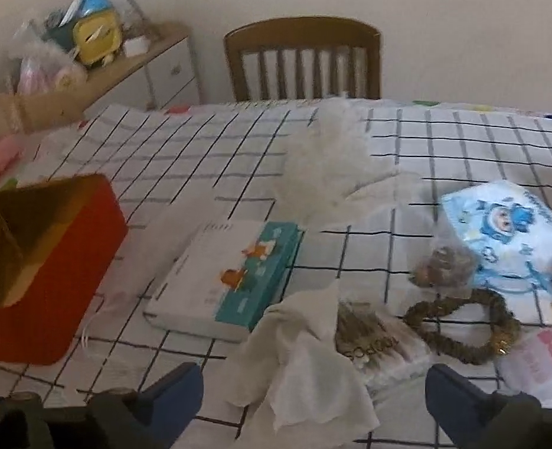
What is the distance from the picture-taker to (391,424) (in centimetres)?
22.4

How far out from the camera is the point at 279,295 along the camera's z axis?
0.324 meters

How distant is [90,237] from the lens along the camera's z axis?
364 mm

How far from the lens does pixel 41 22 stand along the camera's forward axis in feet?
2.976

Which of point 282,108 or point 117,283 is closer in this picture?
point 117,283

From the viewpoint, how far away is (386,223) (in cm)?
37.7

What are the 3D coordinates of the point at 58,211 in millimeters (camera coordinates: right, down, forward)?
(-239, -19, 441)

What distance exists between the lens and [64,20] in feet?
3.336

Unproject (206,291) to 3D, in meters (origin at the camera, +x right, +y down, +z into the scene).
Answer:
(-0.050, 0.047, 0.307)

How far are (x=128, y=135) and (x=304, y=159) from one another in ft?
1.053

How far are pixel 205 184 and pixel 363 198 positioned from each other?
7.14 inches

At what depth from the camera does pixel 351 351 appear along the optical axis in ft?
0.798

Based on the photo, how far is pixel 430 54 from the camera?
114.7cm

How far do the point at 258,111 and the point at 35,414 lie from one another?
583 mm

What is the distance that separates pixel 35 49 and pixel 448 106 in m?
0.800

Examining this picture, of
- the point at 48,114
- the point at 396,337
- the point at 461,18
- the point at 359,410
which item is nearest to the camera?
the point at 359,410

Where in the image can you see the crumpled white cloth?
(303, 373)
